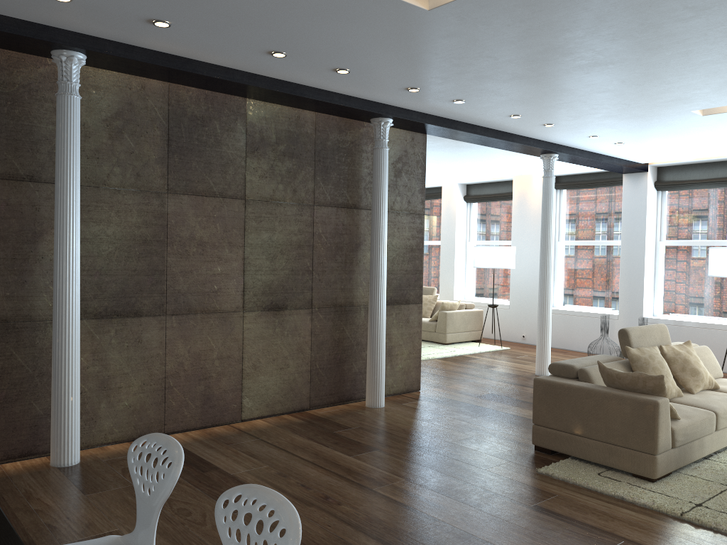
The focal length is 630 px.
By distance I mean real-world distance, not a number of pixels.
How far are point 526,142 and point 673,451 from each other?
13.8ft

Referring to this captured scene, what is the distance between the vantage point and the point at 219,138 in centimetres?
543

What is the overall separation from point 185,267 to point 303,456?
1.85m

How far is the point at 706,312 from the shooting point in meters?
9.26

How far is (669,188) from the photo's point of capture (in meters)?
9.59

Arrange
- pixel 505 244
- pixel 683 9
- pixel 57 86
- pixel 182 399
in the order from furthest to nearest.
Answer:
pixel 505 244
pixel 182 399
pixel 57 86
pixel 683 9

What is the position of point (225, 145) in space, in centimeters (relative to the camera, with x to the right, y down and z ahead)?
(-120, -110, 547)

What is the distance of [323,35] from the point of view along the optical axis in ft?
13.9

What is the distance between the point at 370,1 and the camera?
3626mm

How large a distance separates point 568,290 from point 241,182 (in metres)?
7.22

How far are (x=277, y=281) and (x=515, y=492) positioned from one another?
9.34ft

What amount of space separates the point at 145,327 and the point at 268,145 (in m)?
1.95

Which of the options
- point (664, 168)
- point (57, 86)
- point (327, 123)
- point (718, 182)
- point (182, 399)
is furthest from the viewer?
point (664, 168)

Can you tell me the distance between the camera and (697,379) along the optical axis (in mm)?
5518

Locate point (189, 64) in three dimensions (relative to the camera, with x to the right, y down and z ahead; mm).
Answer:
(-1325, -1584, 4785)

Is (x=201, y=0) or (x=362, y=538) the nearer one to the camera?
(x=362, y=538)

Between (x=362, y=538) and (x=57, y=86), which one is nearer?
(x=362, y=538)

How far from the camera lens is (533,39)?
4.20 m

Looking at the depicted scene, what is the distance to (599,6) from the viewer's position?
3.62m

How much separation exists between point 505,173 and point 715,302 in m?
3.84

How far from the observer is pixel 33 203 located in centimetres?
452

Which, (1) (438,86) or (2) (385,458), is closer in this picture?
(2) (385,458)

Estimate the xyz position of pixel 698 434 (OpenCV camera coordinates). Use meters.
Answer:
(2.50, 1.21, 4.69)
